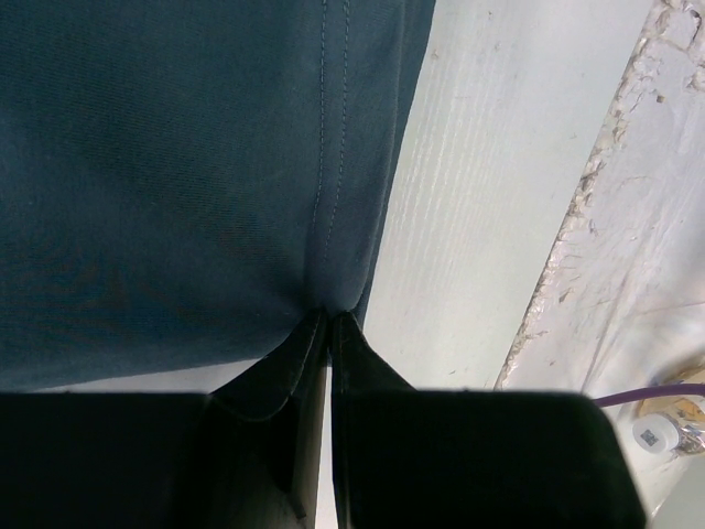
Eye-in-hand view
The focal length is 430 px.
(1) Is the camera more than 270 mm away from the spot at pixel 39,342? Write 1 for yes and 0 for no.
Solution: 0
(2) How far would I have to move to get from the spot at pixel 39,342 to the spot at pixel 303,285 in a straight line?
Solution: Around 78 mm
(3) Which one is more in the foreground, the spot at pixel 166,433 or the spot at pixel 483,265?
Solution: The spot at pixel 166,433
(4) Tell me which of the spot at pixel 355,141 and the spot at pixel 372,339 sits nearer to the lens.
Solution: The spot at pixel 355,141
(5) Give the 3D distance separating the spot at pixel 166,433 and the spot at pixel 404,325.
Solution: Around 160 mm
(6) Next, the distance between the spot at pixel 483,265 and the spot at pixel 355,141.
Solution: Around 93 mm
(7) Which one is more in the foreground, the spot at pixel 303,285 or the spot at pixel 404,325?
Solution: The spot at pixel 303,285
